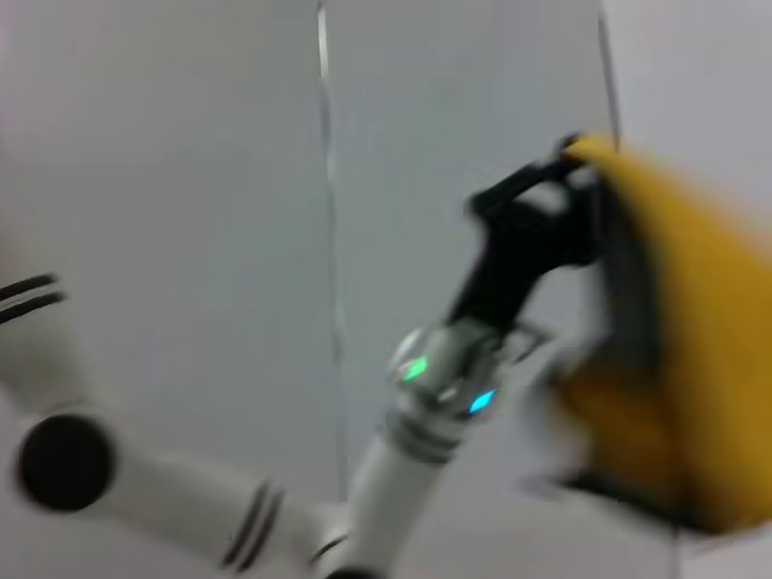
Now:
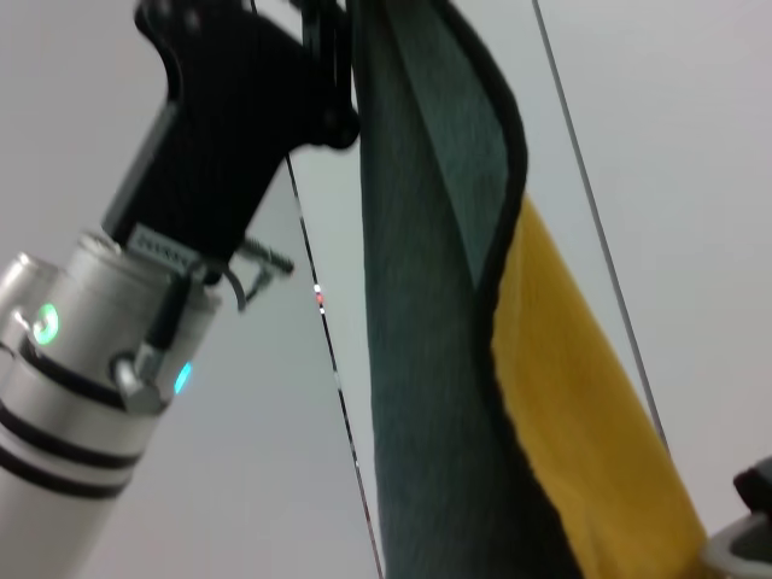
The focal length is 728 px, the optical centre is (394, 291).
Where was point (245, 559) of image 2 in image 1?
[582, 533]
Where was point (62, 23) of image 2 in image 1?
[459, 81]
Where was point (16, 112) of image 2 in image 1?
[424, 157]
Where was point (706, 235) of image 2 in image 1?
out of view
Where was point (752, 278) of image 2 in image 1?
out of view
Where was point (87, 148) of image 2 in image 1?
[473, 184]
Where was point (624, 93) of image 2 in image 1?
out of view
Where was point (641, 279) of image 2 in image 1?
out of view
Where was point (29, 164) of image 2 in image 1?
[432, 198]
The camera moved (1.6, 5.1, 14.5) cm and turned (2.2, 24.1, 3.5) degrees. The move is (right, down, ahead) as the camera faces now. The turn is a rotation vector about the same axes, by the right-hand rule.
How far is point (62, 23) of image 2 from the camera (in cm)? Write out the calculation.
In image 1: (459, 81)
Lens distortion: small
Corrected for the turn = (459, 81) rotated by (-2.2, -24.1, -3.5) degrees = (131, 106)
Disparity in y = 106 - 23 = 83 px
Pixels from centre = 106 - 291 = -185 px
Depth = (focal length × move down - pixels from centre × move ahead) / disparity = (728 × 5.1 - (-185) × 14.5) / 83 = (3712.8 - (-2682.5)) / 83 = 6395.3 / 83 = 77.1 cm
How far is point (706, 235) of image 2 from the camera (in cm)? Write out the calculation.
In image 1: out of view, so can't triangulate
Depth ≈ 60.1 cm
